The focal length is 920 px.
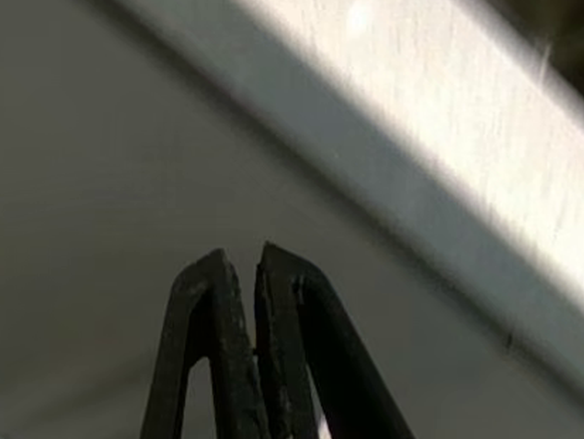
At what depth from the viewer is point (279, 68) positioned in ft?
1.30

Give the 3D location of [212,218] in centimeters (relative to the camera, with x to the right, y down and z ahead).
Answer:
(-4.0, 0.0, 44.7)

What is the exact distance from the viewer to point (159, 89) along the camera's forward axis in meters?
0.39

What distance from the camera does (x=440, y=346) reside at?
1.549 feet

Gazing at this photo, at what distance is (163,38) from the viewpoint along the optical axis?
0.38 m

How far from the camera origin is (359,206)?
0.42 metres

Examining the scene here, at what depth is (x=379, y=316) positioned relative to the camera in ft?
1.51

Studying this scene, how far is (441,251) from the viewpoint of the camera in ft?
1.44

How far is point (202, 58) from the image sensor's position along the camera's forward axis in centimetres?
38.5

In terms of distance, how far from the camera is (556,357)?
467 mm

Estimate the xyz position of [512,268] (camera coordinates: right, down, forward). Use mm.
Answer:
(102, 24, 446)
